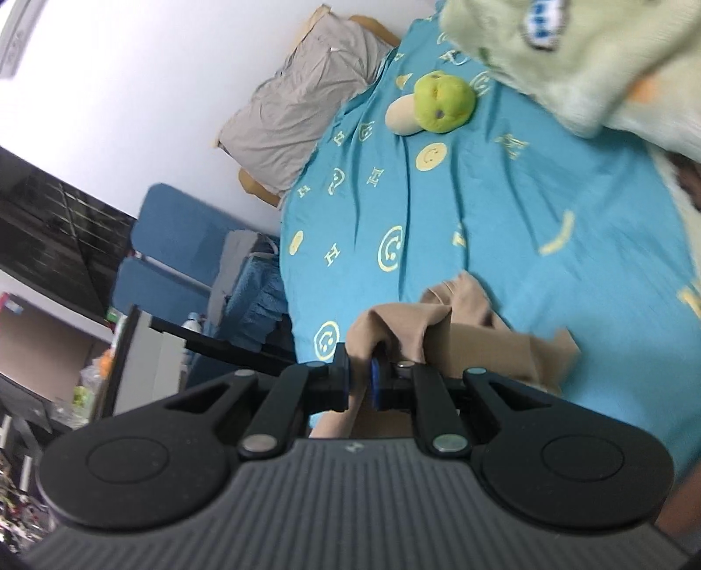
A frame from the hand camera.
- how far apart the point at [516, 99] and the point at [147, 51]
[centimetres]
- 137.5 centimetres
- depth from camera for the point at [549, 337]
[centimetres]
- 27.4 centimetres
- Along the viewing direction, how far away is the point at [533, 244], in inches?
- 13.1 inches
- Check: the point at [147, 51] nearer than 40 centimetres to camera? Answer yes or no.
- no
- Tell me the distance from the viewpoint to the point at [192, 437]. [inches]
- 2.1 inches
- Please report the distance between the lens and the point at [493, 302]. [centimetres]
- 34.6 centimetres
